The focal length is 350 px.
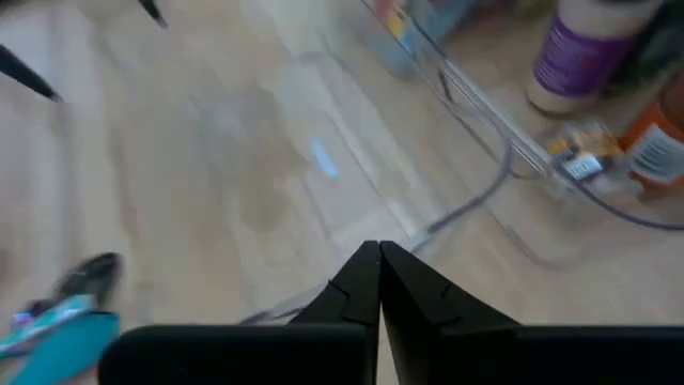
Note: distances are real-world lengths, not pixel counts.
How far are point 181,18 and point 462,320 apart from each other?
1.482 ft

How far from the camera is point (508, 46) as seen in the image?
0.951 feet

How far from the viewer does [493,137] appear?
0.258 meters

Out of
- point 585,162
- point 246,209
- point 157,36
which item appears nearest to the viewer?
point 585,162

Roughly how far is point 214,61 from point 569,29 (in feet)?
1.010

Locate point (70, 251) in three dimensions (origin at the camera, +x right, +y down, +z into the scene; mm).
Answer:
(-228, 48, 285)

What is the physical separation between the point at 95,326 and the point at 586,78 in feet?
1.207

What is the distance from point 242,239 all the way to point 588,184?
245 mm

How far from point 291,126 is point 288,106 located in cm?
2.3

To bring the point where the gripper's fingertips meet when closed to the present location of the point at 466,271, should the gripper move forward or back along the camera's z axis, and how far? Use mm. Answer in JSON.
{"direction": "forward", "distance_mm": 113}

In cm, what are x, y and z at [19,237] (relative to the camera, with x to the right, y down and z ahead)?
(-28.4, 3.8, 30.1)

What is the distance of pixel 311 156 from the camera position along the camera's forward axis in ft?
0.924

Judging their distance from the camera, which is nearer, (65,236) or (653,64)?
(653,64)

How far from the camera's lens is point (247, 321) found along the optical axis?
23.4cm

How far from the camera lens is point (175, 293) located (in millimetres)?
252

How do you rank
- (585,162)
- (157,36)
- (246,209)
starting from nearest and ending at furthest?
(585,162) < (246,209) < (157,36)

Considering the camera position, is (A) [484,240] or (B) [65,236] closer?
(A) [484,240]

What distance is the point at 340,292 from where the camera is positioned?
0.070 meters

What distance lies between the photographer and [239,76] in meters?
0.336

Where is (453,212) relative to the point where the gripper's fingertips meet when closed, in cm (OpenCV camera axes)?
(6.6, -0.6, 13.1)

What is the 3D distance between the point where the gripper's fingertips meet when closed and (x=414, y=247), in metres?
0.132

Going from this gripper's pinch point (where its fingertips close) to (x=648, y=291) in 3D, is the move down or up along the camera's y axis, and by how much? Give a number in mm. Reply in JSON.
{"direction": "down", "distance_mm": 38}

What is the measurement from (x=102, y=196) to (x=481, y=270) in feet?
1.044

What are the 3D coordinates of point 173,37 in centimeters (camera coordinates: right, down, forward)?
(-18.9, -17.3, 38.0)

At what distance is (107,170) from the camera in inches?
12.46

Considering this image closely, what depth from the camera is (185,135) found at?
318mm
